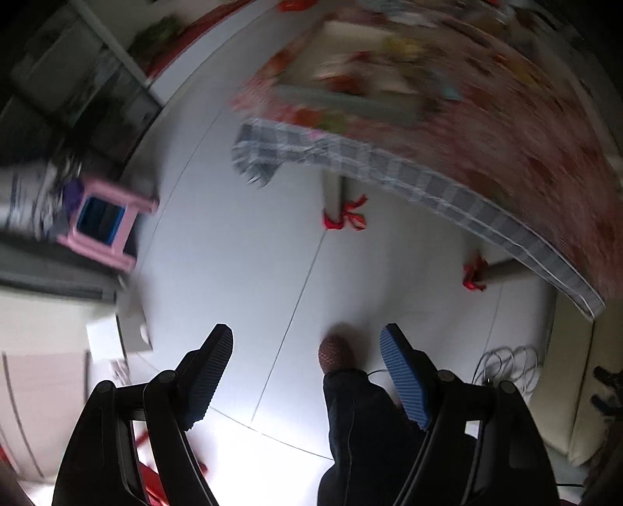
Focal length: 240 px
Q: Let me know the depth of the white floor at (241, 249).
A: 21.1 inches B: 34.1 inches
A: B
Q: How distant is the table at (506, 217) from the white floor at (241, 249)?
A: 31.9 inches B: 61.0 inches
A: A
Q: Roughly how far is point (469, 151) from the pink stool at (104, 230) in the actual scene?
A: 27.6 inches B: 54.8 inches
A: B
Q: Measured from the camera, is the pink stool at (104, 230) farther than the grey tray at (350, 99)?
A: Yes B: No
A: A
